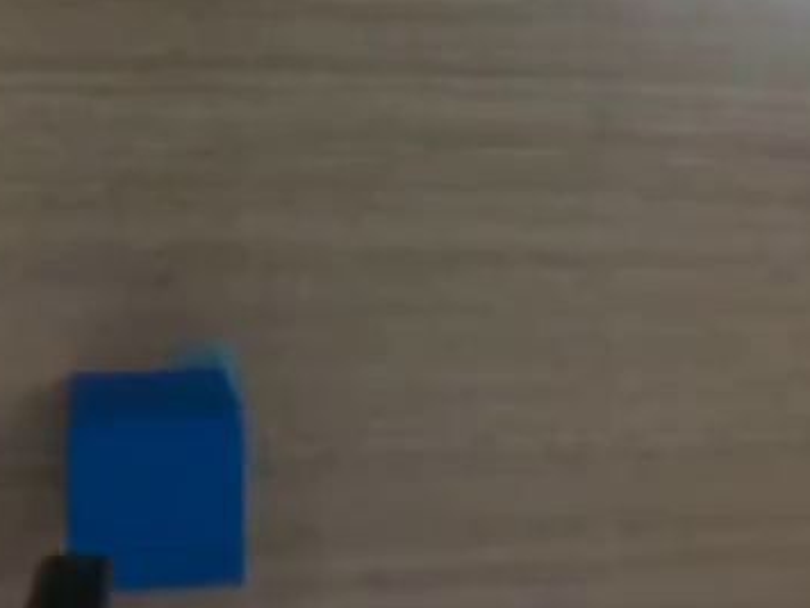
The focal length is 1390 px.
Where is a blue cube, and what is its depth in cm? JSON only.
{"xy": [155, 440], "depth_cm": 20.0}
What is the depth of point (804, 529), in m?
0.240
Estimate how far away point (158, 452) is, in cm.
20.0
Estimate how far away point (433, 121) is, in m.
0.229
